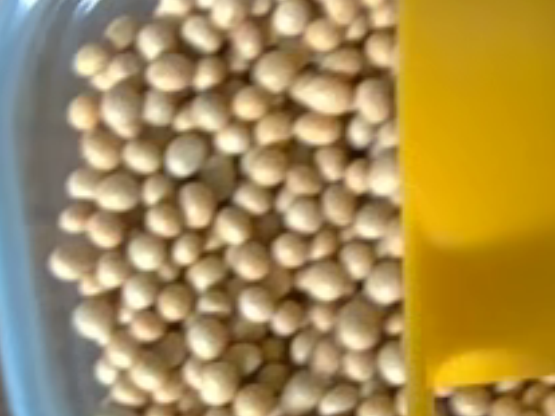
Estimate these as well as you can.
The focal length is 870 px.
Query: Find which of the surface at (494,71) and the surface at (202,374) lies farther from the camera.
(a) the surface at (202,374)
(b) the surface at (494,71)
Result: a
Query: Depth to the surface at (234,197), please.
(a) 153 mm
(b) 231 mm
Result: a
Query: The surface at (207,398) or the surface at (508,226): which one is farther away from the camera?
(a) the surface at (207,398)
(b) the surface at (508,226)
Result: a
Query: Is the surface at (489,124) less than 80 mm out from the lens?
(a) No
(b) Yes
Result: a
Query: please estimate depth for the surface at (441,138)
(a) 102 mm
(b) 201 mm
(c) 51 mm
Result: a
